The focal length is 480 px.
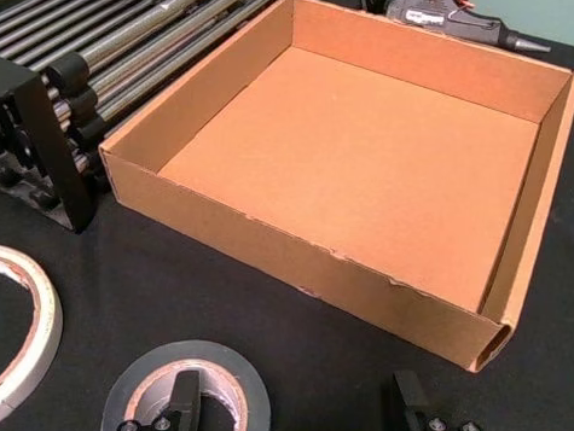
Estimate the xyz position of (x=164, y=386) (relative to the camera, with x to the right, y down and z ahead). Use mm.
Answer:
(-48, 68, 183)

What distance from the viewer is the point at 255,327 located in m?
0.214

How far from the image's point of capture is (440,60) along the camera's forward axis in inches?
12.93

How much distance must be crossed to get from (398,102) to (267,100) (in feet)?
0.295

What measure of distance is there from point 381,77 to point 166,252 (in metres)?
0.209

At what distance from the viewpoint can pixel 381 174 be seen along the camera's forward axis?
28.3cm

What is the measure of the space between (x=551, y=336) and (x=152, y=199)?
201mm

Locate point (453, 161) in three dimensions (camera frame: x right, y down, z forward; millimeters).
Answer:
(102, -33, 294)

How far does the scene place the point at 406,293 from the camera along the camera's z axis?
18.9 centimetres

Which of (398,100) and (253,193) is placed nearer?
(253,193)

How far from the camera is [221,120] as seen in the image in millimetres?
313

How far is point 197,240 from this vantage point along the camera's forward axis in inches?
9.67

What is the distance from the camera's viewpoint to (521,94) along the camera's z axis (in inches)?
12.40

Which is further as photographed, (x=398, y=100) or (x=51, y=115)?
(x=398, y=100)

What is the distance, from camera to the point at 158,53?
25.9 cm

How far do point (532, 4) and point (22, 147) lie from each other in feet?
1.255

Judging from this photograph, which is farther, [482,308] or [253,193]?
[253,193]

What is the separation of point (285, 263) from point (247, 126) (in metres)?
0.123

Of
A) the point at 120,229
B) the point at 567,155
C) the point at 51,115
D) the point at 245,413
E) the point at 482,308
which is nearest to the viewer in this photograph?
the point at 245,413

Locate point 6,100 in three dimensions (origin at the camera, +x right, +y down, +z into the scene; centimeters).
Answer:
(-11.1, -4.5, 18.8)

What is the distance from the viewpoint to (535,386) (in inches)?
7.84

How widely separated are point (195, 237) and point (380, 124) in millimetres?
147

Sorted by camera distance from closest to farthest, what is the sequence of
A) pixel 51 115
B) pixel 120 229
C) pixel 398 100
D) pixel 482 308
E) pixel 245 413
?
pixel 245 413, pixel 51 115, pixel 482 308, pixel 120 229, pixel 398 100
